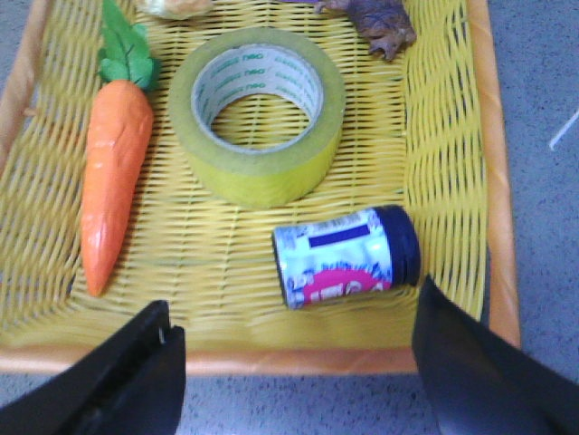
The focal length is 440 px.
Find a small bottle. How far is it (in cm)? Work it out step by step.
Position in the image: (365, 251)
Edges: (278, 269), (417, 241)
Apparent size = sqrt((417 - 278)^2 + (269 - 241)^2) = 142 px
Actual size: about 7.8 cm
Depth = focal length * actual size / apparent size = 440 * 7.8 / 142 = 24.2 cm
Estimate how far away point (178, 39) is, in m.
0.360
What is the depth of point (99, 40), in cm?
33.4
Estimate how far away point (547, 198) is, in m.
0.310
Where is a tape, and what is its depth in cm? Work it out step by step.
Position in the image: (244, 62)
Edges: (228, 32), (296, 197)
Apparent size = sqrt((296 - 228)^2 + (197 - 32)^2) = 178 px
Actual size: about 12.0 cm
Depth = focal length * actual size / apparent size = 440 * 12.0 / 178 = 29.7 cm
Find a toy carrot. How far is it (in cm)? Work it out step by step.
Position in the image: (121, 113)
Edges: (100, 294), (132, 25)
Apparent size = sqrt((132 - 100)^2 + (294 - 25)^2) = 271 px
Actual size: about 17.9 cm
Depth = focal length * actual size / apparent size = 440 * 17.9 / 271 = 29.1 cm
